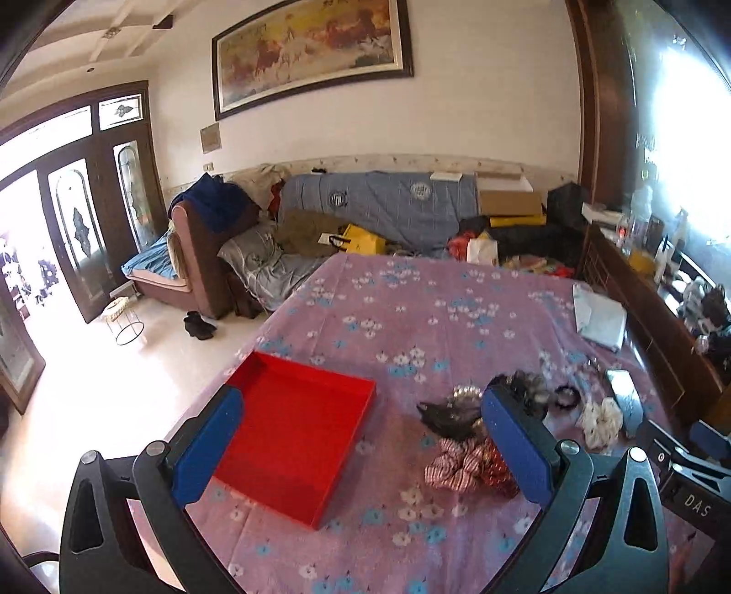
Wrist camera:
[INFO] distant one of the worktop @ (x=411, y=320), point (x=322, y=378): The worktop @ (x=411, y=320).
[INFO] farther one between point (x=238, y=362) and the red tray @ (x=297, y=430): Point (x=238, y=362).
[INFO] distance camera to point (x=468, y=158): 1.623 m.
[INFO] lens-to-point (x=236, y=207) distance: 1.754 m.
